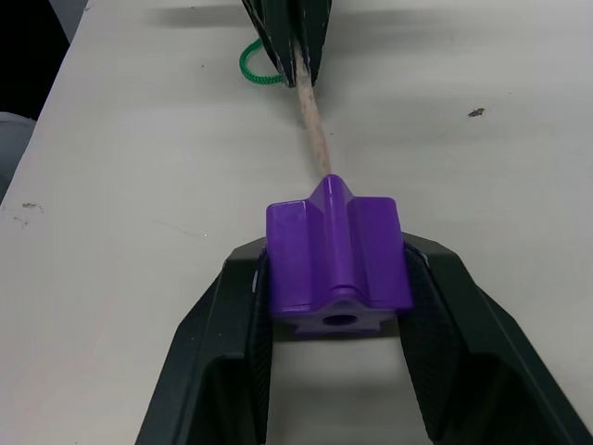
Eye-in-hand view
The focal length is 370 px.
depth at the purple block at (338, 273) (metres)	0.069
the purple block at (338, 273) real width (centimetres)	3.0
